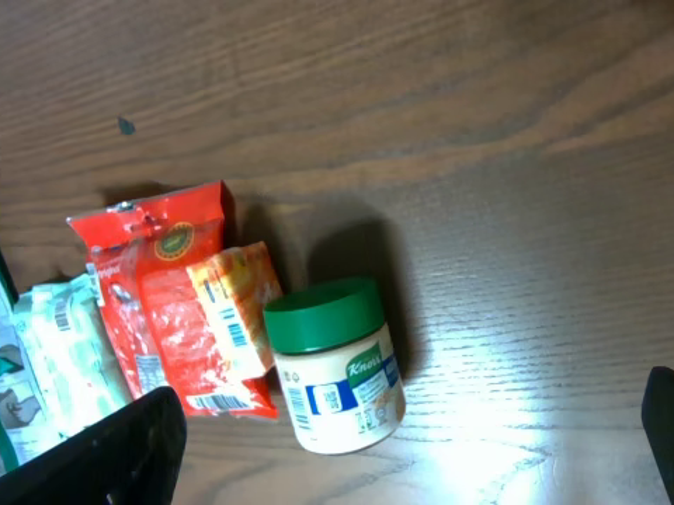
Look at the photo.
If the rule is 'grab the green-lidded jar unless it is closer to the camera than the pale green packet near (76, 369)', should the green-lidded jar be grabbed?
No
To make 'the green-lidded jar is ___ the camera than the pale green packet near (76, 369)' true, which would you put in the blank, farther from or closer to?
Closer to
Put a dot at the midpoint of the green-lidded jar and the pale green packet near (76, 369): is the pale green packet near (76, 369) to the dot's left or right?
Left
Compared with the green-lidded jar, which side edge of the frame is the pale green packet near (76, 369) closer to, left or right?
Left
